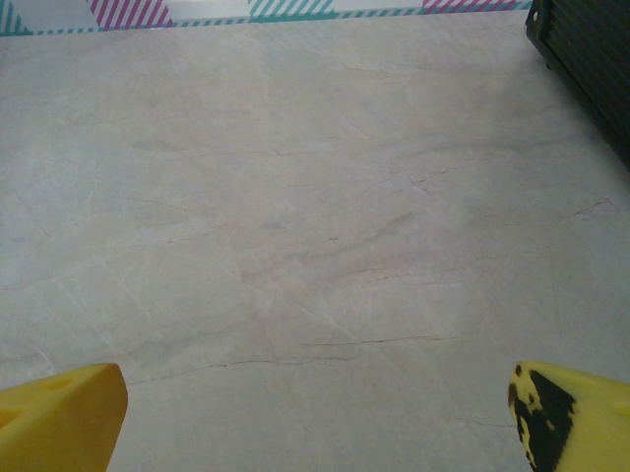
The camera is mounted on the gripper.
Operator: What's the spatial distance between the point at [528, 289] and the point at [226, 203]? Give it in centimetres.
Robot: 16.0 cm
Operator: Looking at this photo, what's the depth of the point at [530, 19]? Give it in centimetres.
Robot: 27.7 cm
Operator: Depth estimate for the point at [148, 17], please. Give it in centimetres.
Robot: 41.1 cm
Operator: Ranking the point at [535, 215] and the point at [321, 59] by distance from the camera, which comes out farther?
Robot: the point at [321, 59]
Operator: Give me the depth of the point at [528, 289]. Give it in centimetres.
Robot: 17.2 cm
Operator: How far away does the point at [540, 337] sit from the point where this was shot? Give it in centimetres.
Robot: 15.8 cm
